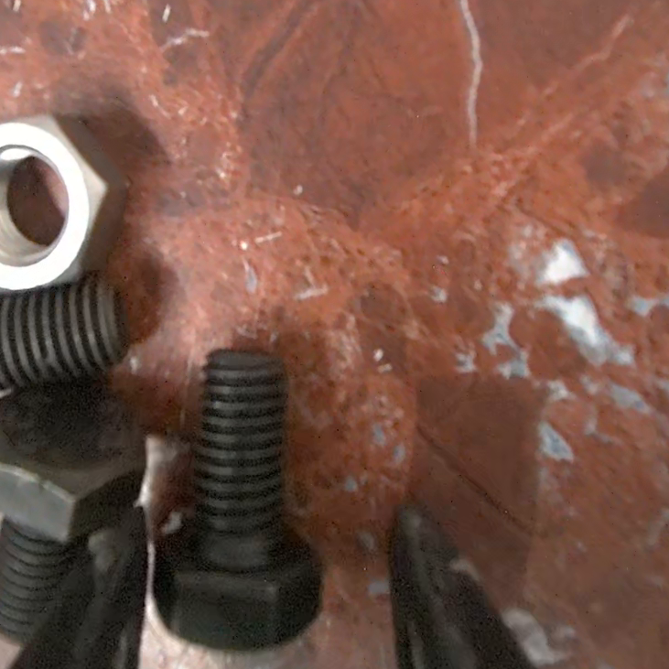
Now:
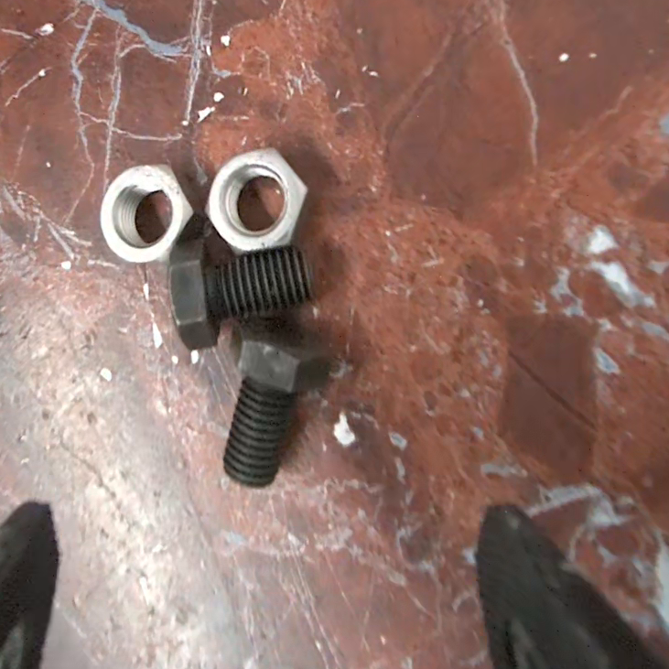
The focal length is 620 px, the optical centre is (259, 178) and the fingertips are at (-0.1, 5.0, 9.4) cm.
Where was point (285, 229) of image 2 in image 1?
[69, 255]
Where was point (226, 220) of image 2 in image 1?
out of view
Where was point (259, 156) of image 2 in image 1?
[27, 131]
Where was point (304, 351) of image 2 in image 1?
[90, 474]
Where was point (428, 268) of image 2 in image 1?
[303, 301]
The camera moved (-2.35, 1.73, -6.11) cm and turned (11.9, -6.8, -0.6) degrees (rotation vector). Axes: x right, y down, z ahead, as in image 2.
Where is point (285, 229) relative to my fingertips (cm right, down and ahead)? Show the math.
Same point in image 1: (69, 255)
Lens distortion: small
Corrected for the turn = (69, 255) rotated by (-11.9, 6.8, 0.6) degrees = (139, 385)
Disparity in y = 385 - 229 = 156 px
Pixels from centre = 385 - 178 = 207 px
Depth = (focal length * move down - pixels from centre * move ahead) / disparity = (620 * 1.73 - 207 * (-6.11)) / 156 = (1072.6 - (-1264.77)) / 156 = 2337.37 / 156 = 15.0 cm
Right of the camera = (x - centre x) * depth / focal length = (285 - 259) * 15.0 / 620 = 0.6 cm
Down from the camera = (y - centre y) * depth / focal length = (229 - 178) * 15.0 / 620 = 1.2 cm
Offset = (right, down, depth) - fingertips = (0.6, 1.2, 15.0) - (-0.1, 5.0, 9.4) = (0.7, -3.8, 5.6) cm
If I closed now, would that point be between the fingertips? no
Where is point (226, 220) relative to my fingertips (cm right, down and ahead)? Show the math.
Same point in image 1: out of view, so can't triangulate
Estimated depth ≈ 15.4 cm
Right of the camera = (x - centre x) * depth / focal length = (226 - 259) * 15.4 / 620 = -0.8 cm
Down from the camera = (y - centre y) * depth / focal length = (220 - 178) * 15.4 / 620 = 1.0 cm
Offset = (right, down, depth) - fingertips = (-0.8, 1.0, 15.4) - (-0.1, 5.0, 9.4) = (-0.7, -4.0, 6.0) cm
If I closed now, would that point be between the fingertips? no
